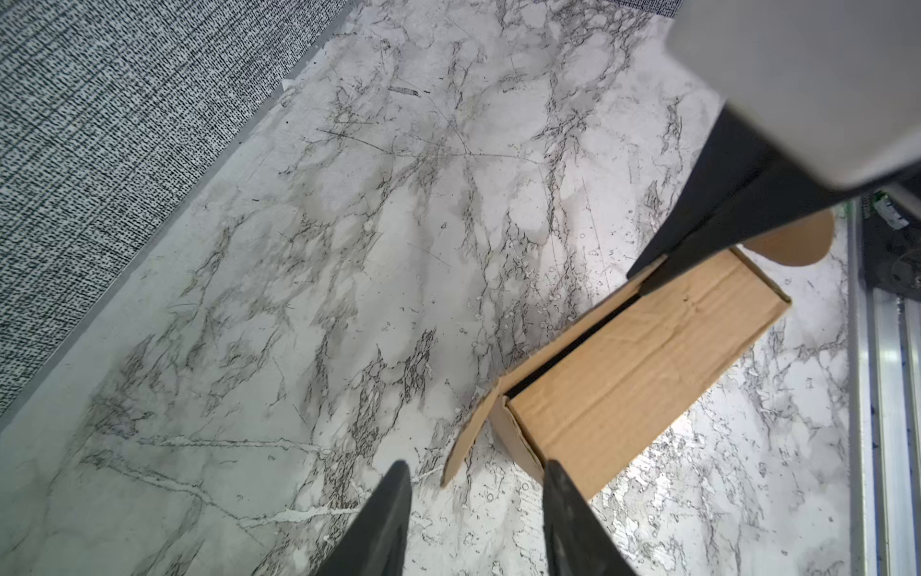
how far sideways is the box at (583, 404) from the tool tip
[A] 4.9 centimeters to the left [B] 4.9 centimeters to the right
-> [B] 4.9 centimeters to the right
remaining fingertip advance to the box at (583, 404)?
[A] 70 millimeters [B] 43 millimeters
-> [B] 43 millimeters
